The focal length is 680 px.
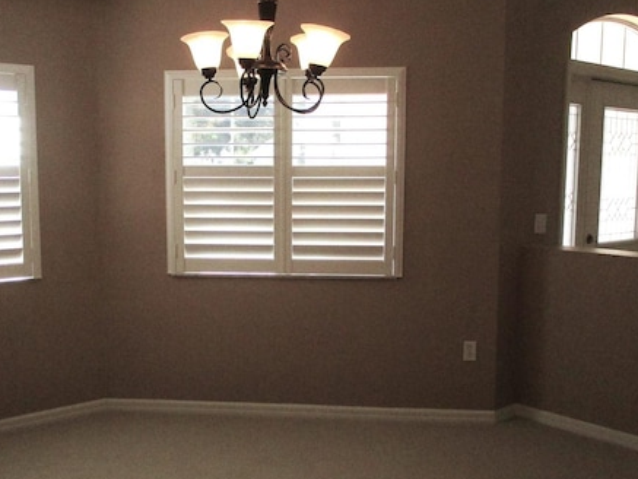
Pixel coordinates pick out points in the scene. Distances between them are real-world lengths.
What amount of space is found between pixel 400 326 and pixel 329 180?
0.94 m

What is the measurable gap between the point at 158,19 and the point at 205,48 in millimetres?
1824

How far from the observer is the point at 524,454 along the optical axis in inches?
140

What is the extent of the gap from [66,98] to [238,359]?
6.10 feet

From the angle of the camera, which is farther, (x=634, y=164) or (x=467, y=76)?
(x=634, y=164)

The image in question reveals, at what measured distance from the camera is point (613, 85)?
180 inches

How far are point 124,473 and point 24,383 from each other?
1.05 metres

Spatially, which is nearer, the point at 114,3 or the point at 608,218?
the point at 114,3

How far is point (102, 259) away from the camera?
415cm

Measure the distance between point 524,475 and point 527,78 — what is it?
212 cm

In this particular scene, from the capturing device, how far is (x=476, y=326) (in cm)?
395

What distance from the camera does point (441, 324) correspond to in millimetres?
3966

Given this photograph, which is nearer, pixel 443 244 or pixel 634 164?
pixel 443 244

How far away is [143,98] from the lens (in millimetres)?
4003

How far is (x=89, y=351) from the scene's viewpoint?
4143 millimetres

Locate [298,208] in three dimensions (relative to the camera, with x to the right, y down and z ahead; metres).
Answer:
(-0.12, -0.18, 3.94)

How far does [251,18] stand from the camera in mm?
3820

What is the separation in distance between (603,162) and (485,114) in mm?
1237

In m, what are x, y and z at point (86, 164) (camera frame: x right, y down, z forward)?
(-1.41, -0.46, 4.06)

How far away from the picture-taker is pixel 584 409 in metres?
3.84

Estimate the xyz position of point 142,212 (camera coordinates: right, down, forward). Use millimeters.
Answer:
(-1069, -164, 4071)
